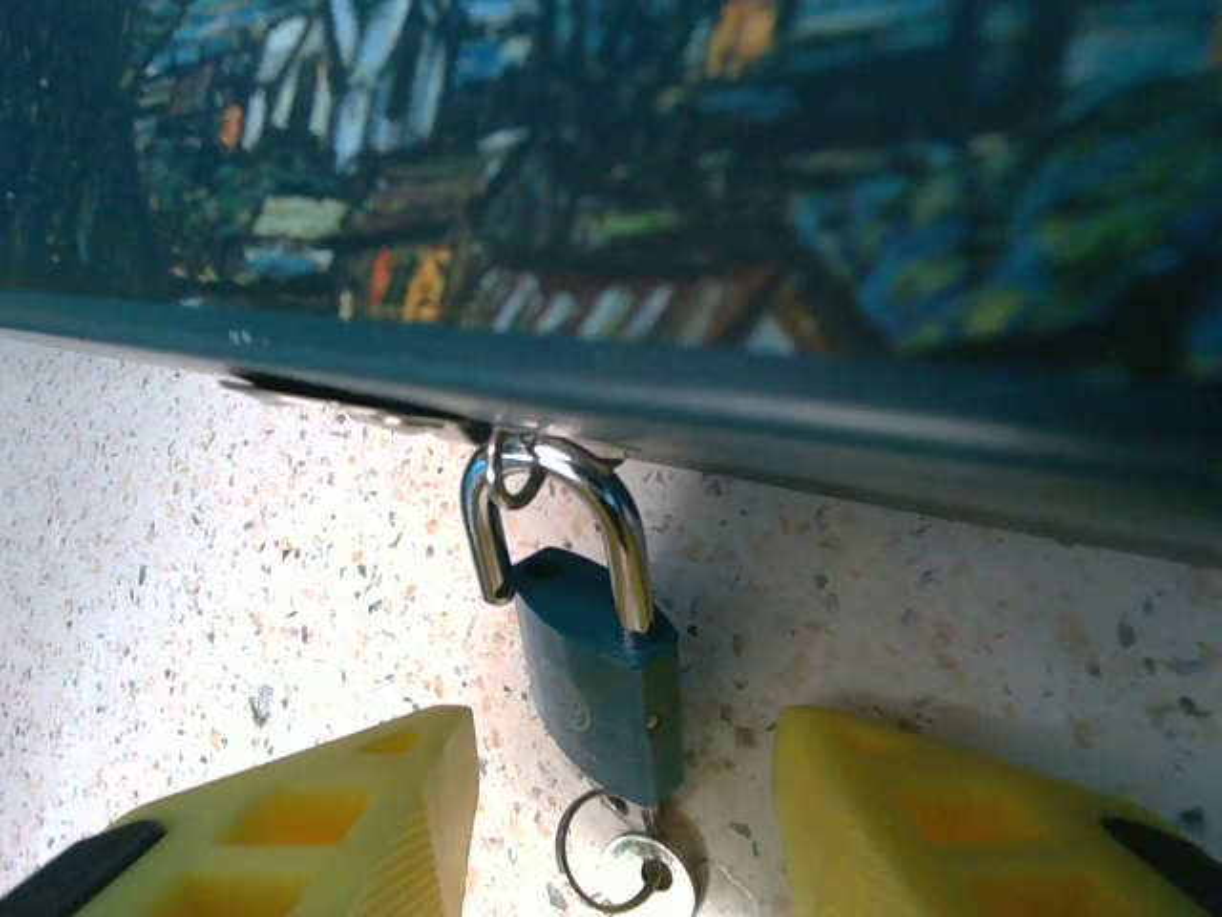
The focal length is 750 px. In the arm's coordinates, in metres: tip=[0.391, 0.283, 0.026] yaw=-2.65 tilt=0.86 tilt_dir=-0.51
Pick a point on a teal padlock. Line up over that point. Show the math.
Teal padlock: pixel (596, 660)
Going straight down, the gripper lands at: (624, 743)
Gap right in the image ≈ 0.004 m
Gap up in the image ≈ 0.010 m
Image right, in the arm's axes = (cos(yaw), sin(yaw)) = (cos(-2.65), sin(-2.65)) = (-0.882, -0.472)
Image up, in the arm's axes = (-sin(yaw), cos(yaw)) = (0.472, -0.882)
Move = gap right × image right + gap up × image up = 0.004 × (-0.882, -0.472) + 0.010 × (0.472, -0.882) = (0.001, -0.011) m
Target = tip + move = (0.391, 0.283) + (0.001, -0.011) = (0.392, 0.272) m
Distance to move = √(0.001² + (-0.011)²) = 0.011 m
Already lined up (within 0.02 m)? 0.011 < 0.02, so yes
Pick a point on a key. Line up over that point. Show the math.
Key: pixel (640, 877)
Going straight down, the gripper lands at: (624, 743)
Gap right in the image ≈ -0.007 m (measured in the arm's xy plane; from this camera angle, the point appears right of the landing spot)
Gap up in the image ≈ -0.020 m
Image right, in the arm's axes = (cos(yaw), sin(yaw)) = (cos(-2.65), sin(-2.65)) = (-0.882, -0.472)
Image up, in the arm's axes = (-sin(yaw), cos(yaw)) = (0.472, -0.882)
Move = gap right × image right + gap up × image up = -0.007 × (-0.882, -0.472) + (-0.020) × (0.472, -0.882) = (-0.003, 0.021) m
Target = tip + move = (0.391, 0.283) + (-0.003, 0.021) = (0.388, 0.304) m
Distance to move = √((-0.003)² + 0.021²) = 0.021 m
Already lined up (within 0.02 m)? 0.021 ≥ 0.02, so no
